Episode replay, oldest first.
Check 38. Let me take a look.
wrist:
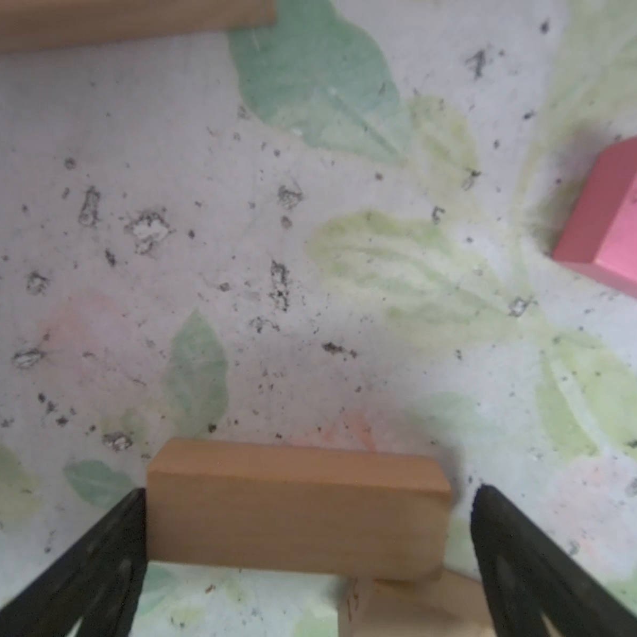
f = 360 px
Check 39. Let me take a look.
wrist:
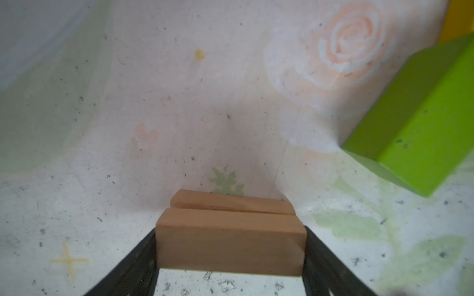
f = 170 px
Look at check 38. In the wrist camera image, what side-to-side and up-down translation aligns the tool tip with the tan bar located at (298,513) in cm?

Left: 0.4 centimetres / up: 0.5 centimetres.

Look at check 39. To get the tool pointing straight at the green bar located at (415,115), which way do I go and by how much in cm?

Right: 7.8 centimetres / up: 6.6 centimetres.

